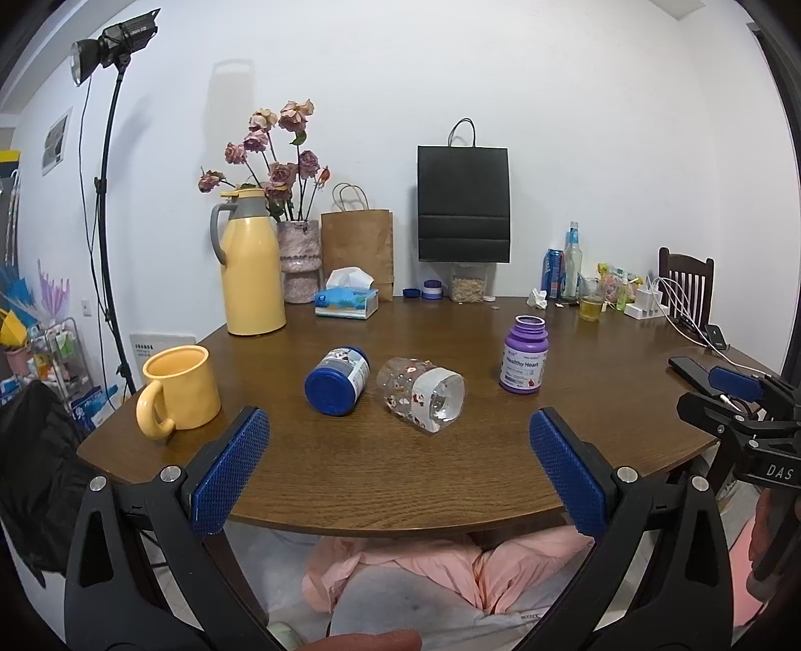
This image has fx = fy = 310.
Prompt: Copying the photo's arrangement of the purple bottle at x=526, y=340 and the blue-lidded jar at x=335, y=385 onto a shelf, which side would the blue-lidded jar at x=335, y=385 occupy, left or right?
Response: left

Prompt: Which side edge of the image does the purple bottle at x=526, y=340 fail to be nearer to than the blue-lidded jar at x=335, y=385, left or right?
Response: left

